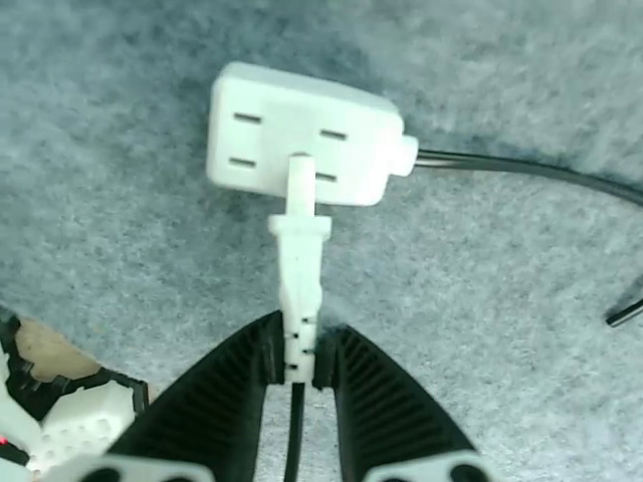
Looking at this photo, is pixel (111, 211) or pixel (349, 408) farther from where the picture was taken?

pixel (111, 211)

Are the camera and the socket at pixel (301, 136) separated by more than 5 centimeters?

yes

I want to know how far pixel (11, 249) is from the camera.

15.1 centimeters

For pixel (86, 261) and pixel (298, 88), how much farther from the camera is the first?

4.3 centimeters

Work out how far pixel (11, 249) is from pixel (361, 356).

12.4 centimeters

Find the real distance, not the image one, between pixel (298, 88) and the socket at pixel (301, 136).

1.1 centimeters

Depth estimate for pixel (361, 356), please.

11.1 centimeters

